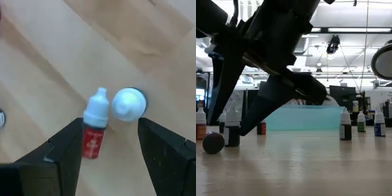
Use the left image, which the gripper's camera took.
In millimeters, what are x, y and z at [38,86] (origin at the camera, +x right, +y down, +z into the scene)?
(-50, -9, 149)

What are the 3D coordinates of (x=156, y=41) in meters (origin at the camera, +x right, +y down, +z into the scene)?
(0.039, -0.038, 0.119)

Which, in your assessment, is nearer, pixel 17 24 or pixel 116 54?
pixel 116 54

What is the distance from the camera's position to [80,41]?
0.14 m

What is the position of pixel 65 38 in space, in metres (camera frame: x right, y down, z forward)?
(-0.025, -0.047, 0.139)

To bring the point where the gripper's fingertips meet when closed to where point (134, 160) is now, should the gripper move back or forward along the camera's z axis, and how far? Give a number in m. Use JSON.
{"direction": "forward", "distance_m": 0.019}

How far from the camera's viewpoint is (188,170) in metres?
0.06

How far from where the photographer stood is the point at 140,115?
0.11m

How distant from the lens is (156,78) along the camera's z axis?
0.12m

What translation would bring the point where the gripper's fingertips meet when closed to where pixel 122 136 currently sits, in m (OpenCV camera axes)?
(0.008, 0.010, 0.021)

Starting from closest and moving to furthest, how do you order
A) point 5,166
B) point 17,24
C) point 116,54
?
point 5,166 < point 116,54 < point 17,24

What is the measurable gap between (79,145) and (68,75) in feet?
0.22

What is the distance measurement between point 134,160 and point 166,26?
0.10 meters

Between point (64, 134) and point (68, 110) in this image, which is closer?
point (64, 134)

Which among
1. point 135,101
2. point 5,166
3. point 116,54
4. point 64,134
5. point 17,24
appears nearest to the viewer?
point 5,166

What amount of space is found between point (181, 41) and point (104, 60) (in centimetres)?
5.3

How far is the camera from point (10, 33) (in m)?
0.16

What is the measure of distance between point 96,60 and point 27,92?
6.7cm

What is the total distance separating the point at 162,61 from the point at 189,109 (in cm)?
3.6

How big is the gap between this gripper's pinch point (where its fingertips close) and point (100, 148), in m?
0.02

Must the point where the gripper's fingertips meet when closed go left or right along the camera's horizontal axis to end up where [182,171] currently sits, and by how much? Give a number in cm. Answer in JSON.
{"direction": "right", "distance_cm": 2.1}

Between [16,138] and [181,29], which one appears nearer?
[181,29]

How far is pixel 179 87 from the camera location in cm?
11.6

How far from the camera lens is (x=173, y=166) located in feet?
0.23

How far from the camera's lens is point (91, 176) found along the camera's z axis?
138 millimetres

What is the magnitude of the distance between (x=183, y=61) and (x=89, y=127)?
75mm

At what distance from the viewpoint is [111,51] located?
12.9cm
